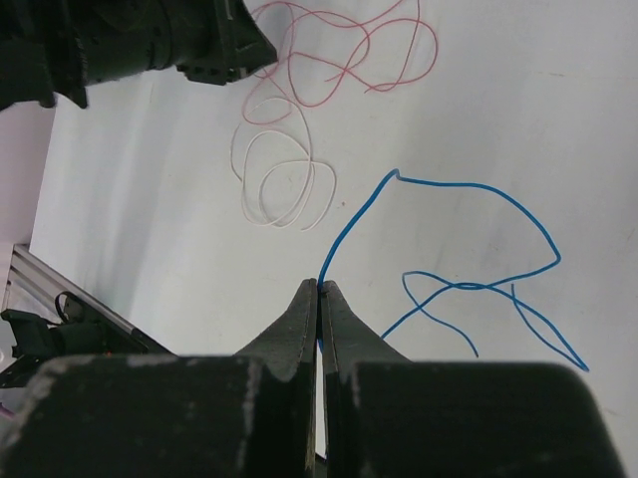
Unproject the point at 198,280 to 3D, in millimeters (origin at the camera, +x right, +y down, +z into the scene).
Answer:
(-153, 48, 480)

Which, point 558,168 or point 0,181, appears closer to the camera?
point 558,168

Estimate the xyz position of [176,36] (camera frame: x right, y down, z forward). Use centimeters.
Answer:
(-10.8, -15.1, 28.4)

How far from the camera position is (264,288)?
0.430 metres

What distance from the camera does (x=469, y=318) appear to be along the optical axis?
323 millimetres

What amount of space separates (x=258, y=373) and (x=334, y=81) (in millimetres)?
396

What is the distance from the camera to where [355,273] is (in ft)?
1.233

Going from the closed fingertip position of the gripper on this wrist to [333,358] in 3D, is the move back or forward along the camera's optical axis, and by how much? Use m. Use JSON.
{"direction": "back", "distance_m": 0.073}

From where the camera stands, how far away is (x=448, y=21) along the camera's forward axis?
0.337 metres

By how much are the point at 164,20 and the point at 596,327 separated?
1.247ft

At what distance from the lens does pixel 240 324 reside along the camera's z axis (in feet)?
1.460

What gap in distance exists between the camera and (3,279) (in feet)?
2.362

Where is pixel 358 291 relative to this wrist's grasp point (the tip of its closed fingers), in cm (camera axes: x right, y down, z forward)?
(3.5, 3.1, 22.5)

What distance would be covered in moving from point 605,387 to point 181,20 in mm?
406

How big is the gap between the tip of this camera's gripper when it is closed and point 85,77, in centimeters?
22.0

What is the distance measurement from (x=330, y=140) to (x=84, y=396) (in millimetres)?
379

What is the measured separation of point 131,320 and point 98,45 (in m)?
0.402

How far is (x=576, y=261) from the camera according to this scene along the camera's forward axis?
0.939 ft

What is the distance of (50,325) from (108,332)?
118 millimetres

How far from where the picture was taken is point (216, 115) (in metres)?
0.471

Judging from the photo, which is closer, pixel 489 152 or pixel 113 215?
pixel 489 152

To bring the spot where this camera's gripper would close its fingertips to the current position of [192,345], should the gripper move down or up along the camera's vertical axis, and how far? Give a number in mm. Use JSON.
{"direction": "down", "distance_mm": 112}

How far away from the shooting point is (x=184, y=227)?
49.4 cm

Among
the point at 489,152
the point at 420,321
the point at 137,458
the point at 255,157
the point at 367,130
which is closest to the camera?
the point at 137,458

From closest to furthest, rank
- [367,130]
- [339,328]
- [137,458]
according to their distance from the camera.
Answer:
[137,458] → [339,328] → [367,130]

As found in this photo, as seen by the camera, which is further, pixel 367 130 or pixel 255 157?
pixel 255 157

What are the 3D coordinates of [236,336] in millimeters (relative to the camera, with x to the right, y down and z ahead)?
(-100, 109, 448)
